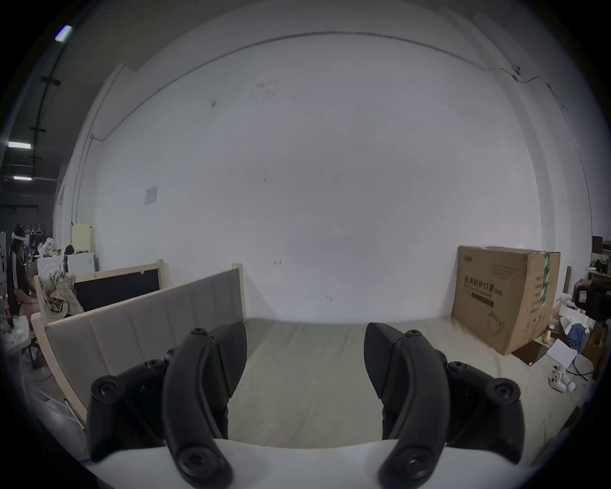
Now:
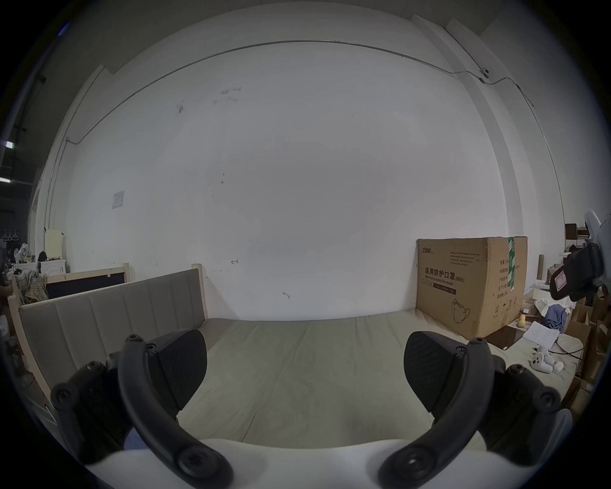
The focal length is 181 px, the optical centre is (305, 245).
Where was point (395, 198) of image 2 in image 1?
[439, 203]
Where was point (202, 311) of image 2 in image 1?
[241, 311]
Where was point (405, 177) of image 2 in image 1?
[449, 181]
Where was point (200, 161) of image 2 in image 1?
[240, 158]
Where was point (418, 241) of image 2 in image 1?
[459, 248]
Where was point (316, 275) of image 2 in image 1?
[359, 279]
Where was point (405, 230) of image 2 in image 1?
[448, 236]
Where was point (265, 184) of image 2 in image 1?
[310, 184]
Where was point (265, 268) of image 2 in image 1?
[308, 271]
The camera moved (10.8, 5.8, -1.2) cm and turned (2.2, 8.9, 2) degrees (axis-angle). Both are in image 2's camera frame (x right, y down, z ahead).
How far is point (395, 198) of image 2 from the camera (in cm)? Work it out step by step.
Match in image 1: (439, 203)
Lens distortion: too large to triangulate
Estimated depth ≈ 111.8 cm
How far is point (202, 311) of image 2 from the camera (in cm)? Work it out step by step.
Match in image 1: (241, 311)
Lens distortion: too large to triangulate
Estimated depth ≈ 103.4 cm
